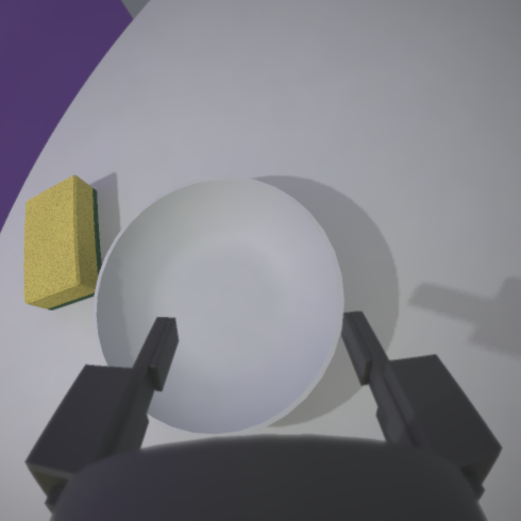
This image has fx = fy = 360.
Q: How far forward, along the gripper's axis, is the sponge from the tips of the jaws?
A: The remaining forward travel before the fingers are even with the sponge is 12.3 centimetres.
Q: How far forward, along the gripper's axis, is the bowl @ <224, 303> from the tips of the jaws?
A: The remaining forward travel before the fingers are even with the bowl is 9.6 centimetres.
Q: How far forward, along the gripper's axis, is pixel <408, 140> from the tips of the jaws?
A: The remaining forward travel before the fingers are even with pixel <408, 140> is 13.8 centimetres.
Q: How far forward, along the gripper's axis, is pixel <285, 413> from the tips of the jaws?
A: The remaining forward travel before the fingers are even with pixel <285, 413> is 2.5 centimetres.
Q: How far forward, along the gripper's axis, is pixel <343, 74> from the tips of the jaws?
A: The remaining forward travel before the fingers are even with pixel <343, 74> is 19.0 centimetres.
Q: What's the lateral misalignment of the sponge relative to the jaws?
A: The lateral shift required before the jaws line up with the sponge is 15.0 centimetres to the left.
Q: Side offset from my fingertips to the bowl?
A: The sideways correction needed to align the end effector with the bowl is 2.1 centimetres to the left.
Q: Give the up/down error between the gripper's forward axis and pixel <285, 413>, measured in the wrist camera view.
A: In the eye-in-hand camera, the up/down gap between the gripper's aim and pixel <285, 413> is 6.9 centimetres down.
